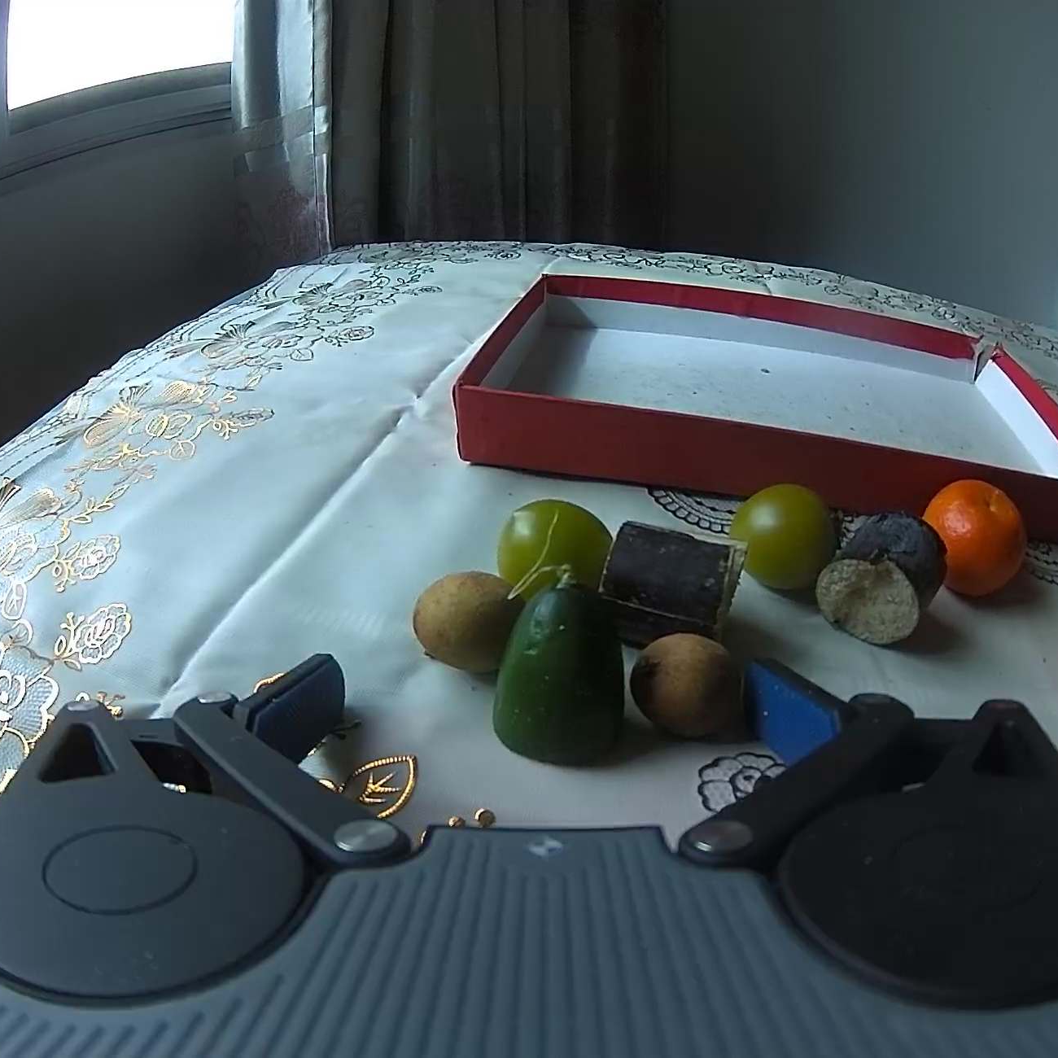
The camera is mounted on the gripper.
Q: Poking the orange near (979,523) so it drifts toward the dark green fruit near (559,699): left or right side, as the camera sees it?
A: right
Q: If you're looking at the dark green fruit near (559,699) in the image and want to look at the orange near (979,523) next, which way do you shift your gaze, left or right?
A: right
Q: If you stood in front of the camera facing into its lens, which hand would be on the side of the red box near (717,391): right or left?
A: left
